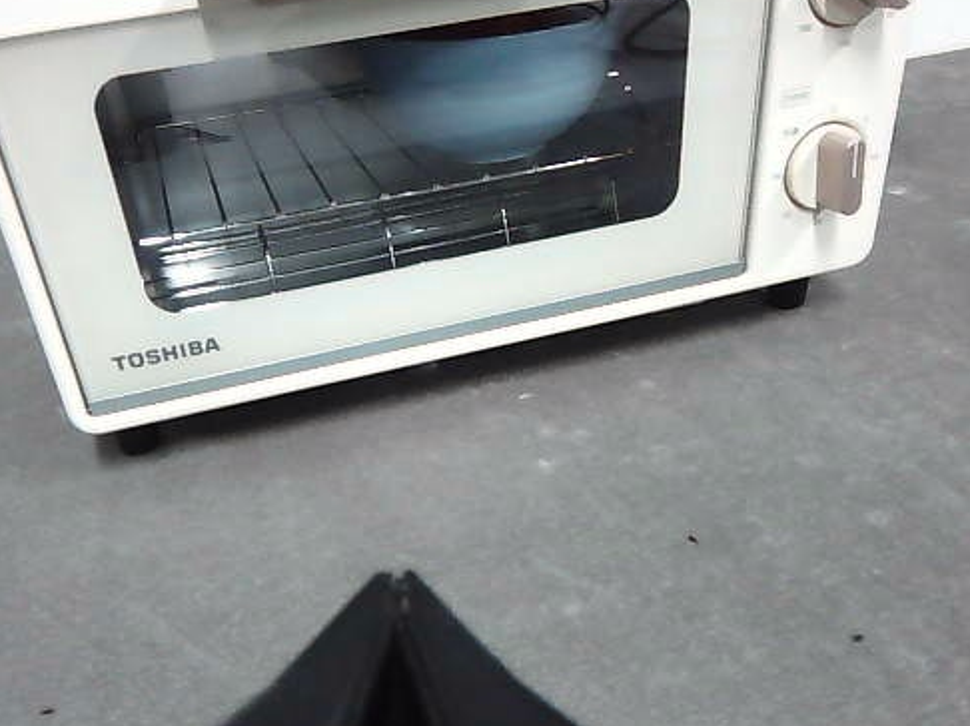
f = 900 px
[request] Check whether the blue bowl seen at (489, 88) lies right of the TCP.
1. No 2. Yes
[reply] 2
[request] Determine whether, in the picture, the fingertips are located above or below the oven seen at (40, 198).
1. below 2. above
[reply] 1
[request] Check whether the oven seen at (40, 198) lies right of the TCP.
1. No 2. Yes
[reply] 1
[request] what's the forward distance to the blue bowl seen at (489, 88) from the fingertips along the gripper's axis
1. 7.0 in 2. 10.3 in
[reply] 2
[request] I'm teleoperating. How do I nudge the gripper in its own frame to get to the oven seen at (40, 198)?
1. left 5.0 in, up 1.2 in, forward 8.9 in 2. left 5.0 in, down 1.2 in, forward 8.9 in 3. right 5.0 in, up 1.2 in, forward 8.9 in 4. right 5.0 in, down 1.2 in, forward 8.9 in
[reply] 1
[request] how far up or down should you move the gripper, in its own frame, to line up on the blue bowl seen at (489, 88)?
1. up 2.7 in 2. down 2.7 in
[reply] 1
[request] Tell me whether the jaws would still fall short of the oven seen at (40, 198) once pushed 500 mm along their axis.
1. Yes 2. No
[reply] 2
